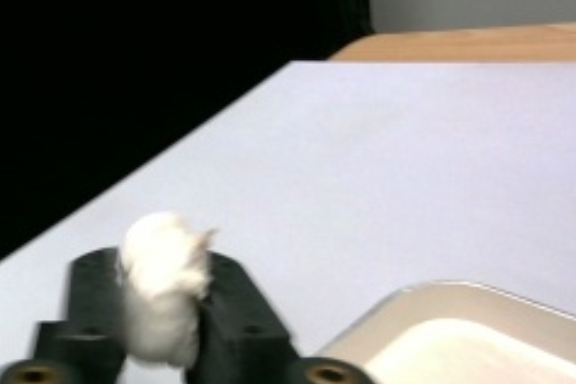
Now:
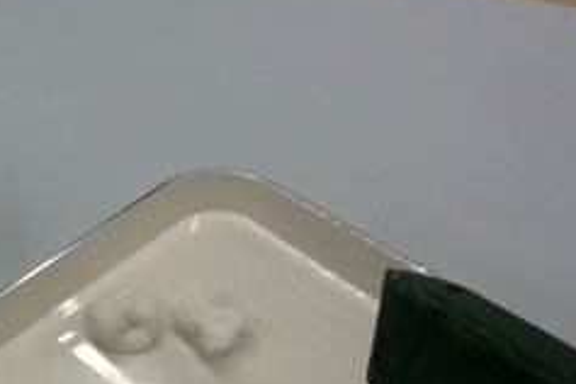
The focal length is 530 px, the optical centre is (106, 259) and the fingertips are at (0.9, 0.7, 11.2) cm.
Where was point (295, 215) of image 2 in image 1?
[531, 317]
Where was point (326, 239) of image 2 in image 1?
[573, 337]
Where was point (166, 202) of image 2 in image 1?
[392, 316]
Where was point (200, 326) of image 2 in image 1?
out of view
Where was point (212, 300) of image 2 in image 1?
out of view
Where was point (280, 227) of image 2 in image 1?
[516, 329]
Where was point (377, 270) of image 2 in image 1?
out of view
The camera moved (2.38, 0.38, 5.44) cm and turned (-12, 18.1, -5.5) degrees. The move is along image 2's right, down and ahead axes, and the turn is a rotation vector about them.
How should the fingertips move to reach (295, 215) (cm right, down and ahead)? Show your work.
In image 1: (531, 317)
Lens distortion: small, but the parallax is too slight for a reliable depth
Depth by eye ≈ 19.9 cm
Right of the camera = (x - centre x) * depth / focal length = (295 - 106) * 19.9 / 530 = 7.1 cm
Down from the camera = (y - centre y) * depth / focal length = (215 - 259) * 19.9 / 530 = -1.7 cm
Offset = (right, down, depth) - fingertips = (7.1, -1.7, 19.9) - (0.9, 0.7, 11.2) = (6.2, -2.4, 8.7) cm
Would closing now pinch that exact spot? no
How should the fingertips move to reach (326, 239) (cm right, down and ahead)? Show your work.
In image 1: (573, 337)
Lens distortion: small, but the parallax is too slight for a reliable depth
Depth by eye ≈ 19.1 cm
Right of the camera = (x - centre x) * depth / focal length = (326 - 106) * 19.1 / 530 = 7.9 cm
Down from the camera = (y - centre y) * depth / focal length = (239 - 259) * 19.1 / 530 = -0.7 cm
Offset = (right, down, depth) - fingertips = (7.9, -0.7, 19.1) - (0.9, 0.7, 11.2) = (7.0, -1.4, 7.9) cm
Would closing now pinch that exact spot? no
